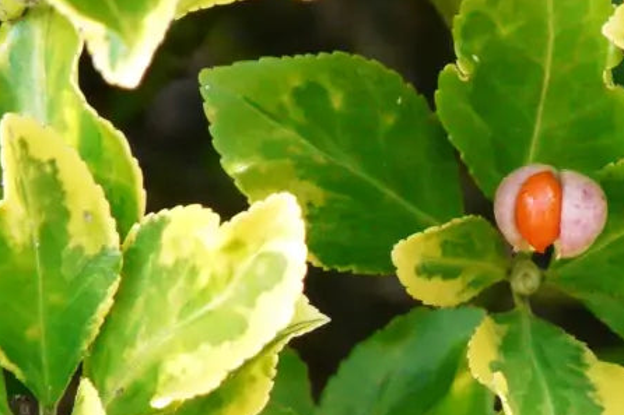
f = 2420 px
wondering how long the pink seed capsule seen at (550, 210) is
(Unit: cm) No need to be exact.

1cm.

